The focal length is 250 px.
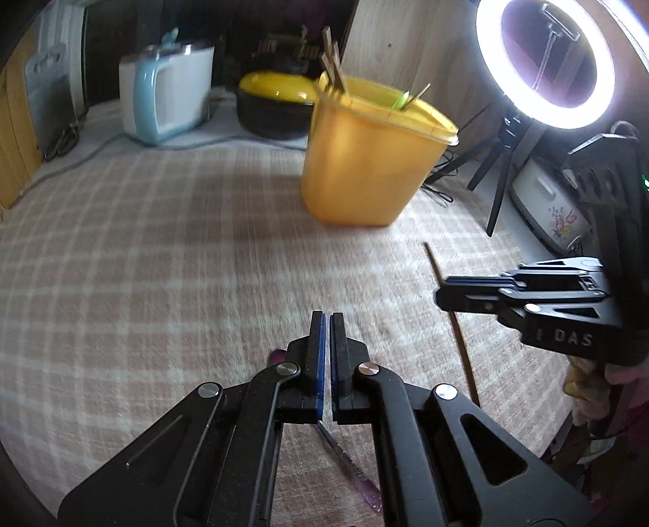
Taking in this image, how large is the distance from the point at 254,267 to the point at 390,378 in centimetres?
16.7

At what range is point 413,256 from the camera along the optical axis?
0.908 ft

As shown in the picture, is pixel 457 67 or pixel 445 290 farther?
pixel 457 67

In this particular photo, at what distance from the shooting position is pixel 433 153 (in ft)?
0.664

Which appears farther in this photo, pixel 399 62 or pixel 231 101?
pixel 231 101

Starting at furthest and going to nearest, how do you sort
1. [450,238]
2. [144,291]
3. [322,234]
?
1. [450,238]
2. [322,234]
3. [144,291]

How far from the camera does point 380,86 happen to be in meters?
0.235

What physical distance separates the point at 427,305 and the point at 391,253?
70 millimetres

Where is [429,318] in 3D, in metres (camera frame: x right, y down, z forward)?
(0.104, 0.062, 0.229)

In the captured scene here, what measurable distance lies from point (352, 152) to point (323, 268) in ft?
0.354

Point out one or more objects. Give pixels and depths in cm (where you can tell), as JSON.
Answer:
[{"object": "chopstick", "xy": [458, 332], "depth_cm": 22.7}, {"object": "yellow lid", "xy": [276, 87], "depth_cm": 29.9}, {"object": "lit ring light", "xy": [546, 61]}, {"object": "white-and-blue appliance", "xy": [166, 101], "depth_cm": 25.4}, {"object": "yellow container", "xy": [364, 162], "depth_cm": 20.4}]

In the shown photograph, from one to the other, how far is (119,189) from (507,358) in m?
0.508

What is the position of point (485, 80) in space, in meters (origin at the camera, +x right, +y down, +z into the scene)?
(0.415, -0.458, 0.427)

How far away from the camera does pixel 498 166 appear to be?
0.691m

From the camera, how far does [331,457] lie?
0.134 meters

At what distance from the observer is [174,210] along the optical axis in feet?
0.747

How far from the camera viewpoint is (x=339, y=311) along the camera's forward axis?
8.29 inches

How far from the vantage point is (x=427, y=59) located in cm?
38.0
